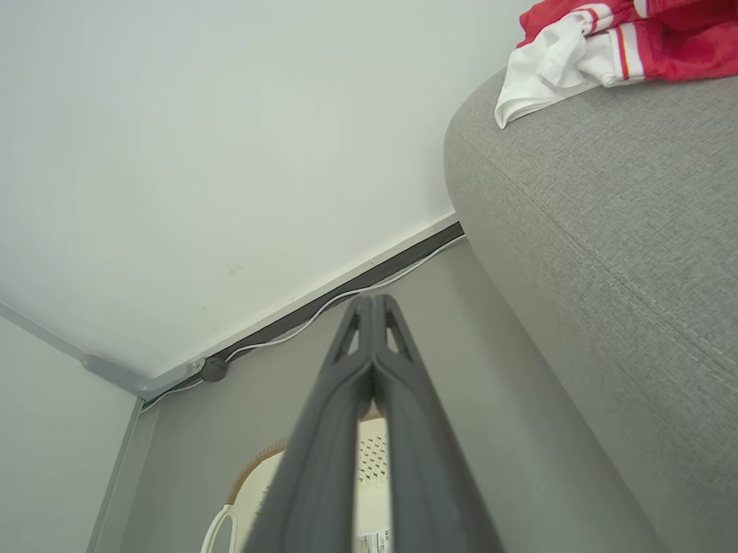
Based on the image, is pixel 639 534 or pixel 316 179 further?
pixel 316 179

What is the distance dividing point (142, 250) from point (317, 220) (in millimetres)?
314

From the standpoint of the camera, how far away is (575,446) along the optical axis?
16.41 inches

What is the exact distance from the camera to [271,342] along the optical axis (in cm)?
81.8

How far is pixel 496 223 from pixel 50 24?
23.05 inches

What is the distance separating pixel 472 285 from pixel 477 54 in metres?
0.350

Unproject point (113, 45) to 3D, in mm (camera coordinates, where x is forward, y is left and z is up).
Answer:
(469, 330, 299)

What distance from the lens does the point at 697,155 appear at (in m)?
0.201

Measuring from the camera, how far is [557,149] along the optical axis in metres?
0.278

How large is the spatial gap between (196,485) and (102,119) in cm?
62.0

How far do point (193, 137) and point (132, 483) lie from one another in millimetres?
677

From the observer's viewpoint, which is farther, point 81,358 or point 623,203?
point 81,358

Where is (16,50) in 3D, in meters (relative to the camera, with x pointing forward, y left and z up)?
(0.451, 0.451, 0.291)

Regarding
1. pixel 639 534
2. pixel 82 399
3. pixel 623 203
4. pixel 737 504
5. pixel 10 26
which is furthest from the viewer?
pixel 82 399

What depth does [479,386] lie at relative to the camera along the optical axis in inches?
20.59

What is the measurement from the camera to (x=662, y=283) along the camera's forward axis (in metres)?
0.186

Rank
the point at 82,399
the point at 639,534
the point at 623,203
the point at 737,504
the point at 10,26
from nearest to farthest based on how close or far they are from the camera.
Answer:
the point at 737,504, the point at 623,203, the point at 639,534, the point at 10,26, the point at 82,399

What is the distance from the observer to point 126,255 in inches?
25.97

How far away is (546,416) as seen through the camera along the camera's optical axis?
0.453 meters

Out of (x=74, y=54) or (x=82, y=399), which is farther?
(x=82, y=399)

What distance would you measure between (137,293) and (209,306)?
0.132 meters

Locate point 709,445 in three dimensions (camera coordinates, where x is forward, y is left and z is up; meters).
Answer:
(0.162, -0.147, -0.073)

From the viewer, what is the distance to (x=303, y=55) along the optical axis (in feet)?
1.686
